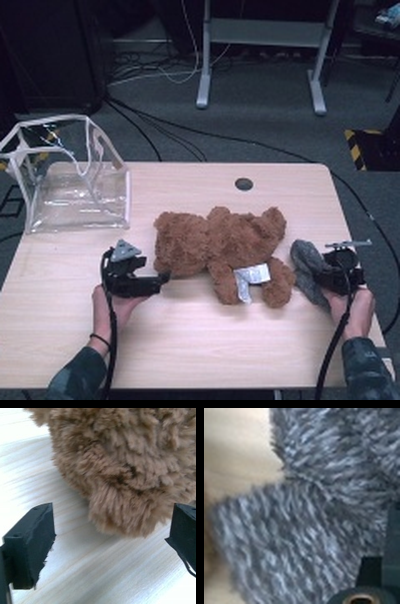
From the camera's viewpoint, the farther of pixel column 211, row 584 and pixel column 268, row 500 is pixel column 211, row 584.
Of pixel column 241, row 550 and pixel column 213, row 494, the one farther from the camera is pixel column 213, row 494.
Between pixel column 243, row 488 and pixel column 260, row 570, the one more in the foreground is pixel column 260, row 570.
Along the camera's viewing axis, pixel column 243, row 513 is 9 cm out.
